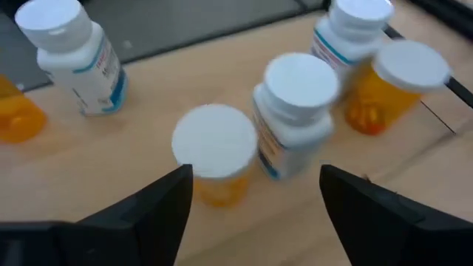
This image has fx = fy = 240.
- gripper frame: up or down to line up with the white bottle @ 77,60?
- To aim directly at the white bottle @ 77,60, the end effector must shift, in its own frame, up.
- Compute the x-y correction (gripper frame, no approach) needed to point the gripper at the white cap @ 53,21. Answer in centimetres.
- To line the gripper up with the white cap @ 53,21 in its own frame, it should move 12.7 centimetres to the left and 7.2 centimetres up.
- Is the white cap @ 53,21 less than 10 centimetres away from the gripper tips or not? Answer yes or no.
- No
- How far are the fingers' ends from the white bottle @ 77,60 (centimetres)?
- Around 15.1 centimetres, I'd say.
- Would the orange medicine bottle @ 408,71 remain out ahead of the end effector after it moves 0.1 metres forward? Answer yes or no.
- No
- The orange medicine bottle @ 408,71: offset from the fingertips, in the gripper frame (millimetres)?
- The TCP reaches the orange medicine bottle @ 408,71 after a tool-frame translation of 101 millimetres to the right, 42 millimetres up and 64 millimetres forward.
